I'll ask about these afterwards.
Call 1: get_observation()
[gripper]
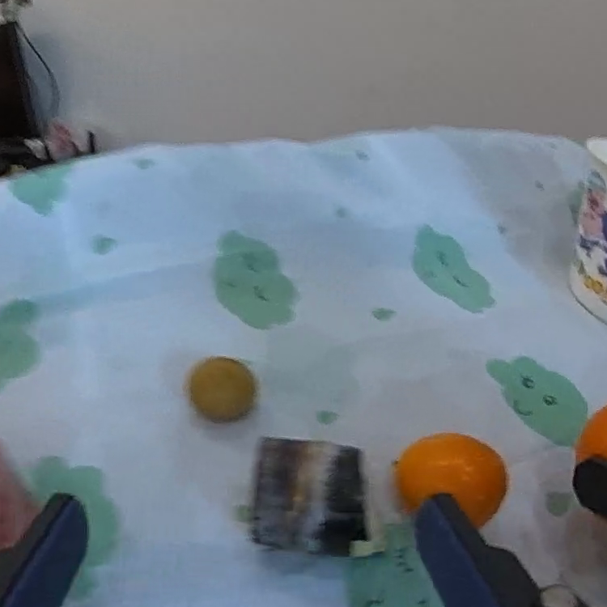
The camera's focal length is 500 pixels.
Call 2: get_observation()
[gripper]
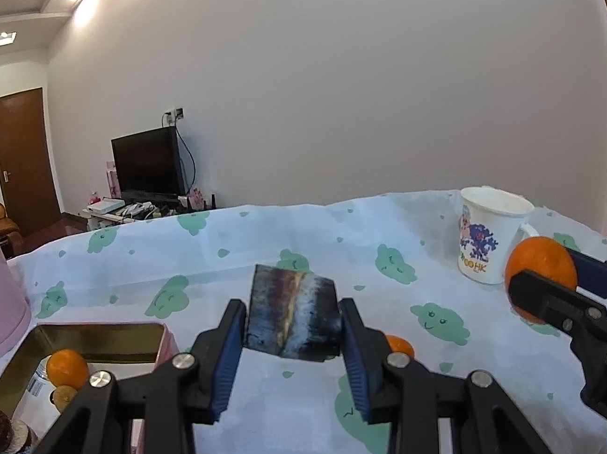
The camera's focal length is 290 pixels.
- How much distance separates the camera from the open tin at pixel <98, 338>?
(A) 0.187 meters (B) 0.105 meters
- (A) 0.187 meters
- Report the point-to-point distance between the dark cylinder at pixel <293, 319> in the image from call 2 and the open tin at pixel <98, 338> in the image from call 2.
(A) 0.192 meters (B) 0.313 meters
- (A) 0.192 meters
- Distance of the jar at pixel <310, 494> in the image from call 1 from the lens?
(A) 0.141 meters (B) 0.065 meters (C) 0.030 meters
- (A) 0.141 meters
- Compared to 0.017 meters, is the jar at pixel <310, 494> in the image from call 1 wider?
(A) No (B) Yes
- (B) Yes
